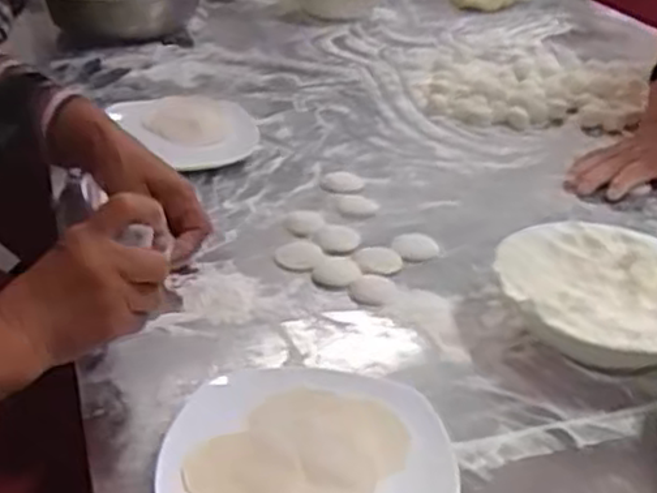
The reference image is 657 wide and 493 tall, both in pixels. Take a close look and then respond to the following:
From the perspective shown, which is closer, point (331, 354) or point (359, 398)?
point (359, 398)

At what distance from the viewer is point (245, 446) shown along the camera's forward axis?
56.8 centimetres

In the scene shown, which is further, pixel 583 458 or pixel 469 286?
pixel 469 286

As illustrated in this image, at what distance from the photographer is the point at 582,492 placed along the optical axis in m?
0.572

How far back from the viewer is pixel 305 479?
55.0cm

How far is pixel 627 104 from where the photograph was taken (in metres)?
1.125

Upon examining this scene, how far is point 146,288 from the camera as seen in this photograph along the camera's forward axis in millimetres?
601

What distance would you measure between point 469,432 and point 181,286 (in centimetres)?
27.2

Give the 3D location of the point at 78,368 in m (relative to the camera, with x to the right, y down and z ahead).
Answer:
(-0.185, 0.090, 0.649)

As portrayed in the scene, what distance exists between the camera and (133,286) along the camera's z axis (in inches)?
23.30

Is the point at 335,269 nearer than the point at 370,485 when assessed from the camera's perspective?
No

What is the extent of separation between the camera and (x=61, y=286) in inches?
22.52

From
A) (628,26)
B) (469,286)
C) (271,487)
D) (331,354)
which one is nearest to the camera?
(271,487)

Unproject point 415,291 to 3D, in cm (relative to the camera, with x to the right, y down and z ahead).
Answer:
(7.3, 3.8, 75.8)

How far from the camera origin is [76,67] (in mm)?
1191

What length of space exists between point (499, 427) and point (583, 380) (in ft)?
0.288

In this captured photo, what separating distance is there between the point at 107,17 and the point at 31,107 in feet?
1.799

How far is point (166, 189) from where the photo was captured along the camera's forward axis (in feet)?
2.440

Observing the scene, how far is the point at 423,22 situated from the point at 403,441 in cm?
109.4

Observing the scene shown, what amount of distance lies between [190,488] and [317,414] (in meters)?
0.105

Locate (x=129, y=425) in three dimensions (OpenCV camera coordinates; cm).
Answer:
(-13.5, 12.2, 59.9)

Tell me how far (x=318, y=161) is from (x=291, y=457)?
0.492 m

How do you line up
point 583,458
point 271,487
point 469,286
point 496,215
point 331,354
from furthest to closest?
point 496,215
point 469,286
point 331,354
point 583,458
point 271,487
